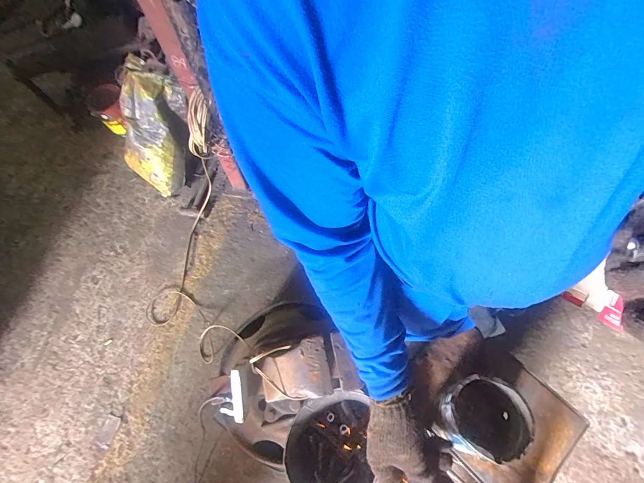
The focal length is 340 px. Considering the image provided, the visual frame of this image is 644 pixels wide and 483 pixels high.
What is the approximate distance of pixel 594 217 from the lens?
11.38 inches

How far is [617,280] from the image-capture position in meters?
0.300

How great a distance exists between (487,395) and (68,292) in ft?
5.649

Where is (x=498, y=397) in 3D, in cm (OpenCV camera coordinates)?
(48.3, 42.7, 92.9)

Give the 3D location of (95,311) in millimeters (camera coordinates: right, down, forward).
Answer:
(-1001, 310, 1494)

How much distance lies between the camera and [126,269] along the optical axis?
1.582m

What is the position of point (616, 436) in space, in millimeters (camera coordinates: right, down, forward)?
(1065, 704, 1224)

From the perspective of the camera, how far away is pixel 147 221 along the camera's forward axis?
1.709 meters

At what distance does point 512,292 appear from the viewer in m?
0.379

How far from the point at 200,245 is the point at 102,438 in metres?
0.826

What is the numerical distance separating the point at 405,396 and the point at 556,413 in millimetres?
788

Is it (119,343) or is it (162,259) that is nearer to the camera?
(119,343)

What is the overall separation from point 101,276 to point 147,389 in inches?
22.98

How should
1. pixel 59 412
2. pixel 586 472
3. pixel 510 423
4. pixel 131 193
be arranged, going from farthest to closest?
pixel 131 193 → pixel 59 412 → pixel 586 472 → pixel 510 423

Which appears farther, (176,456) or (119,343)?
(119,343)

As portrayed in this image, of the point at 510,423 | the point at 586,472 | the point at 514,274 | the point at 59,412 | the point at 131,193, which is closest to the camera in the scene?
the point at 514,274

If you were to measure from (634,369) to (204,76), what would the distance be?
1.860 m

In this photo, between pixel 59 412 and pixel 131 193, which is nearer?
pixel 59 412

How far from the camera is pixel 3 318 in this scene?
5.020 feet

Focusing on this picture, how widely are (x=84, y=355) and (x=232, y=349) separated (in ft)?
2.410

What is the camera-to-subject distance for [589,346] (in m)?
1.353

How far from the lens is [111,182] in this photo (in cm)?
190.0

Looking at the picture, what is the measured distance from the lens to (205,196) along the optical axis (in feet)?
5.410
